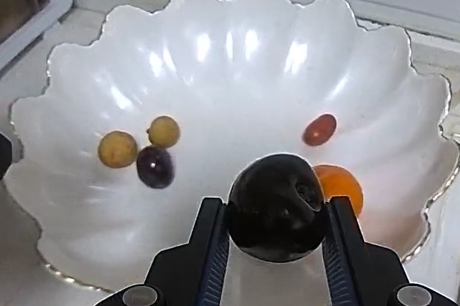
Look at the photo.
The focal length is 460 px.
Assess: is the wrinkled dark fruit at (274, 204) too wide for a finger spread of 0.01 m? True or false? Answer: true
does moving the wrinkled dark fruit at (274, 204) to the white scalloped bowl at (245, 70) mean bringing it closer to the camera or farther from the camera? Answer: farther
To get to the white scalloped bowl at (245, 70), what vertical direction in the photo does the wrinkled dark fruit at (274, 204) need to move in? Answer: up
